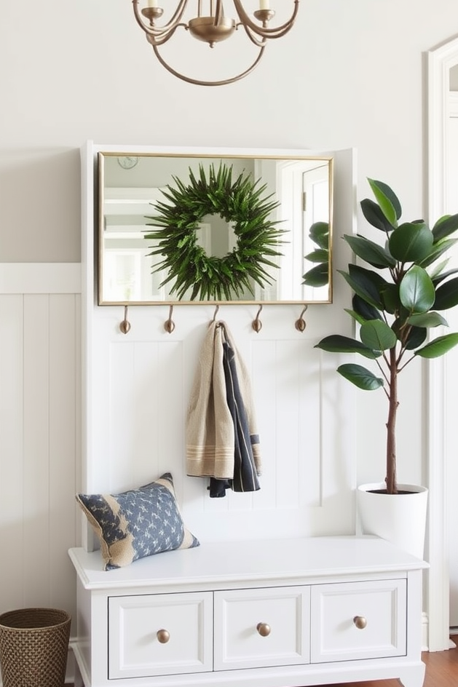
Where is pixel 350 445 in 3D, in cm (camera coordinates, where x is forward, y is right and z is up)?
(379, 45, -38)

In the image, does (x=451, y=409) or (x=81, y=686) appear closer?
(x=81, y=686)

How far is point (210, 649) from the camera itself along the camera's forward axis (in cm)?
327

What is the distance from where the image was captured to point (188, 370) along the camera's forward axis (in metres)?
3.64

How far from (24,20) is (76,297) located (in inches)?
39.0

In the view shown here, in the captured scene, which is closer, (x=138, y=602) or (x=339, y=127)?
(x=138, y=602)

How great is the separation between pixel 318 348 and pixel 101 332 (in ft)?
2.64

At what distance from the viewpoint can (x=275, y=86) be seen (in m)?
3.79

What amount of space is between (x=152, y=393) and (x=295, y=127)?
3.72 ft

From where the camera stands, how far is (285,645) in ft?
11.0

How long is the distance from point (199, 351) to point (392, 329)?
2.26 ft

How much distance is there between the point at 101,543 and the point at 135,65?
5.51ft

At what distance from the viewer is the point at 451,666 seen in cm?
384

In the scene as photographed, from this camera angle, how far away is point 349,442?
12.5 ft

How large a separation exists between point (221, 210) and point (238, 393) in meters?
0.64

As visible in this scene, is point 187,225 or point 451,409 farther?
point 451,409

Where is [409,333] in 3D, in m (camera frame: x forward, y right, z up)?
(3.65, 0.64, 0.04)

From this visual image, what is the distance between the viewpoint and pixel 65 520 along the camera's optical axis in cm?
366

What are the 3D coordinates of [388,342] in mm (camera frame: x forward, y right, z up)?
(3519, 545, 4)

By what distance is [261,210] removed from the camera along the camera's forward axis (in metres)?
3.63

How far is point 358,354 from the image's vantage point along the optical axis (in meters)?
3.71
